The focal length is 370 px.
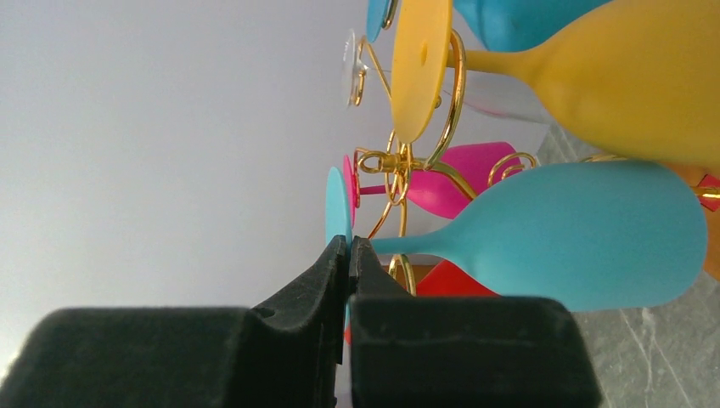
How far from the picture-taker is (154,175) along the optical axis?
52.0 centimetres

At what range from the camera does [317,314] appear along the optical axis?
0.250ft

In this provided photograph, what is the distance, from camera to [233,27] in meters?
0.42

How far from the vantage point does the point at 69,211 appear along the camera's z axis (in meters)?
0.53

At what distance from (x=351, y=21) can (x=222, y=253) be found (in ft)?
1.39

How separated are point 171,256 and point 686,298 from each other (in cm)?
69.2

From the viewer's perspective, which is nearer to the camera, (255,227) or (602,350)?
(602,350)

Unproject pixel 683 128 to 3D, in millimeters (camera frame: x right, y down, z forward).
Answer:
(134, -31, 154)

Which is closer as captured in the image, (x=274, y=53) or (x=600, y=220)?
(x=600, y=220)

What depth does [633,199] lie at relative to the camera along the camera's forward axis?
169mm

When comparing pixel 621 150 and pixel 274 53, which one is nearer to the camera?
pixel 621 150

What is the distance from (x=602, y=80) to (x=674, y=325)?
1.152 feet

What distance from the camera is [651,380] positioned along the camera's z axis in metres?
0.39

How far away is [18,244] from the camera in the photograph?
554mm

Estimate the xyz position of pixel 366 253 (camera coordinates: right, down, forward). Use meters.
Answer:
(0.000, 0.018, 0.127)

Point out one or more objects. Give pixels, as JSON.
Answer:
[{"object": "light-blue wine glass", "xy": [587, 234]}, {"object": "wine glass rack", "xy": [399, 162]}]

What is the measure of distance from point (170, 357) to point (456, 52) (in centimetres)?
13.3

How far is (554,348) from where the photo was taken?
0.106ft
